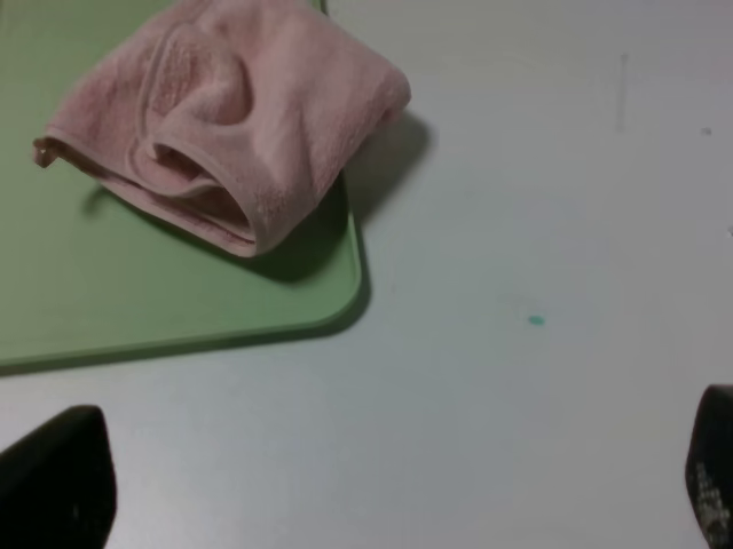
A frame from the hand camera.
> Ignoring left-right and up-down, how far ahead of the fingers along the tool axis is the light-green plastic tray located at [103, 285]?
Something like 28.3 centimeters.
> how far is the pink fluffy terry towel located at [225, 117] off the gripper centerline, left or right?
Estimate: 8.6 centimeters left.
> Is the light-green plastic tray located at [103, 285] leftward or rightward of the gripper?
Left.
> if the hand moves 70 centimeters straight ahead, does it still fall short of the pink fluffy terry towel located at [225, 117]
no
